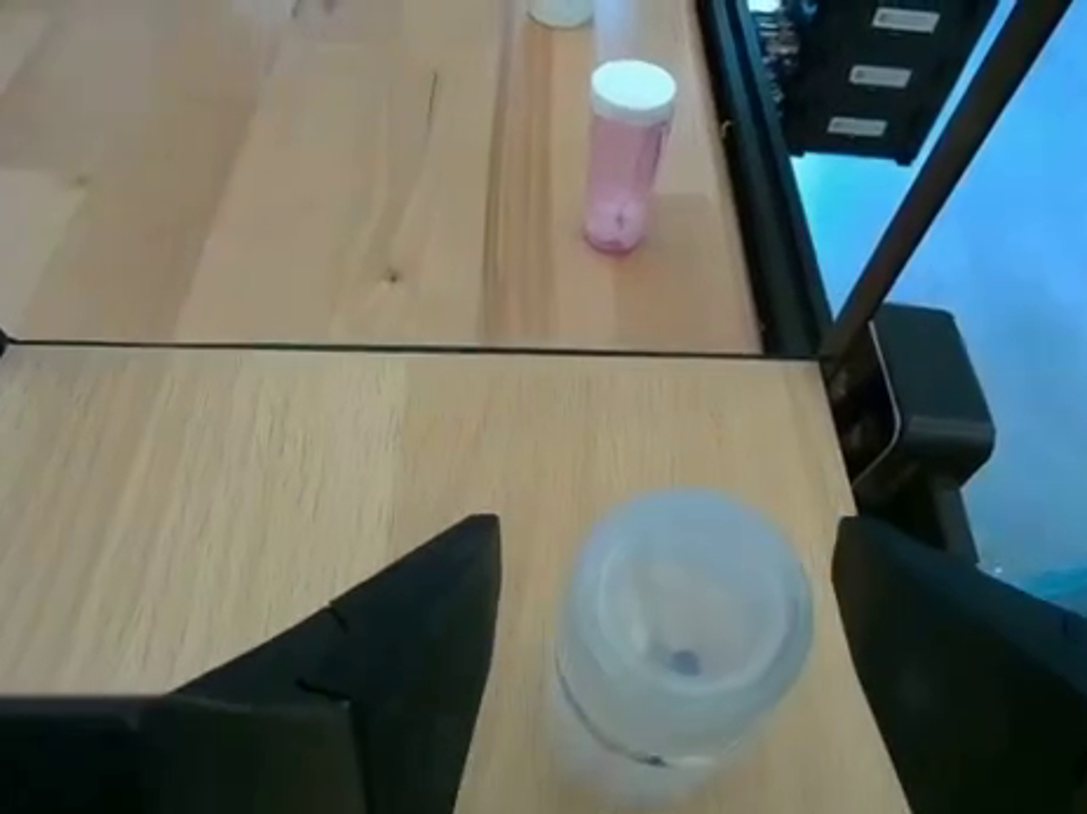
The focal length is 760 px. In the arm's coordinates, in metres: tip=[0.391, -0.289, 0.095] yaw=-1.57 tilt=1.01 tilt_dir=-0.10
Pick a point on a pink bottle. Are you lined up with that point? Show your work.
Pink bottle: at (628, 160)
Spot straight below the gripper: (668, 562)
Gap right in the image ≈ 0.006 m (measured in the arm's xy plane; from this camera angle, the point appears left of the landing spot)
Gap up in the image ≈ 0.169 m
Image right, in the arm's axes = (cos(yaw), sin(yaw)) = (cos(-1.57), sin(-1.57)) = (0.001, -1.000)
Image up, in the arm's axes = (-sin(yaw), cos(yaw)) = (1.000, 0.001)
Move = gap right * image right + gap up * image up = 0.006 * (0.001, -1.000) + 0.169 * (1.000, 0.001) = (0.169, -0.006) m
Target = tip + move = (0.391, -0.289) + (0.169, -0.006) = (0.560, -0.295) m
Length of the move = sqrt(0.169^2 + (-0.006)^2) = 0.169 m
Lined up (within 0.02 m)? 0.169 >= 0.02, so no
